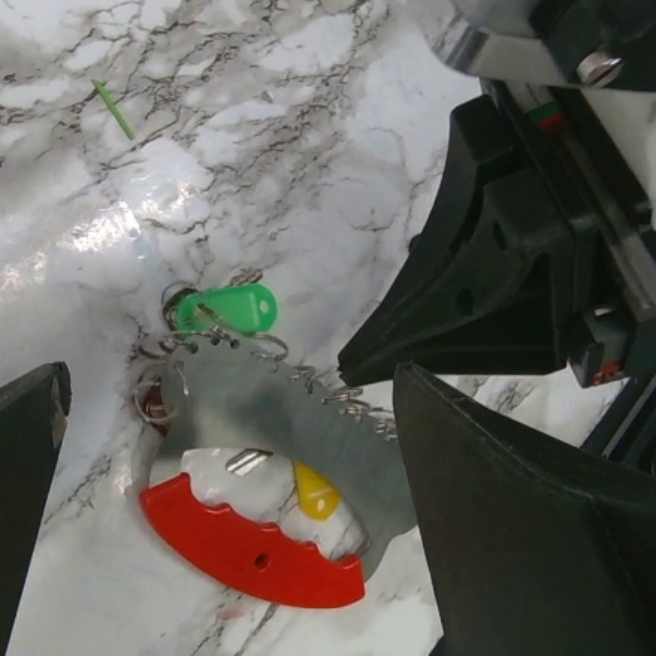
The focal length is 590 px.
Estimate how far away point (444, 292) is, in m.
0.182
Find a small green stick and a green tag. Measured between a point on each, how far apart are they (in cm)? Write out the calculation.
Small green stick: pixel (102, 88), depth: about 24.1 cm
Green tag: pixel (244, 308), depth: about 24.7 cm
Gap across the image: about 10.8 cm
Depth gap = 24.7 - 24.1 = 0.6 cm
Total distance = sqrt(gap across the image^2 + depth gap^2) = sqrt(10.8^2 + 0.6^2) = 10.8 cm
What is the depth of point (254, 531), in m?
0.236
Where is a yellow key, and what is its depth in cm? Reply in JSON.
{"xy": [317, 495], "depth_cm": 25.8}
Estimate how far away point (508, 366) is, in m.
0.209
